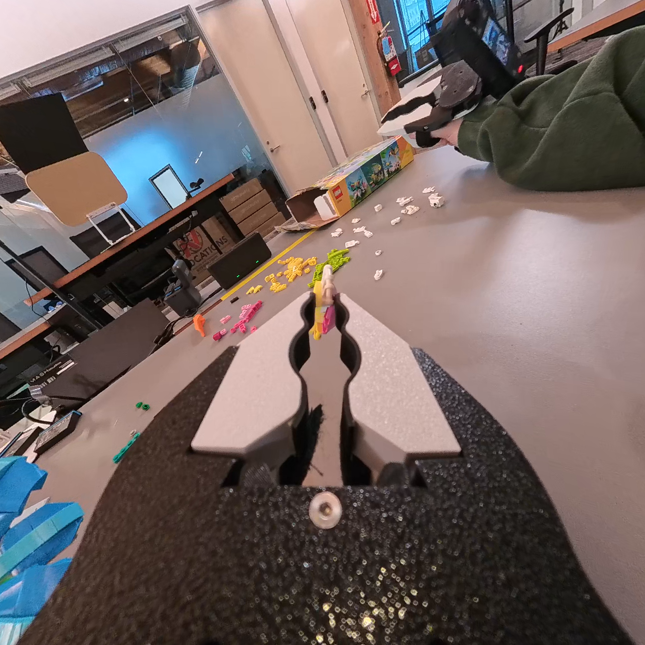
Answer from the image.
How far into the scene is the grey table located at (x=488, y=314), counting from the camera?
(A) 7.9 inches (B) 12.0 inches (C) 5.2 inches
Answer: A
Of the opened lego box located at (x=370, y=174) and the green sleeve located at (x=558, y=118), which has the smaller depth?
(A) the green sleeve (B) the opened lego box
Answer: A
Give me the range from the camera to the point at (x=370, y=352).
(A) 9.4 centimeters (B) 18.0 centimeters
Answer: A
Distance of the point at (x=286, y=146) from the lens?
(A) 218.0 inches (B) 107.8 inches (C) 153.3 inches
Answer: C
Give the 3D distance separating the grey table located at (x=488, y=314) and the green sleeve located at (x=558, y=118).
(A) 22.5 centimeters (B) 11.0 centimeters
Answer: A
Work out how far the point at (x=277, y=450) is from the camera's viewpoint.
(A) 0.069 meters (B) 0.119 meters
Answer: A
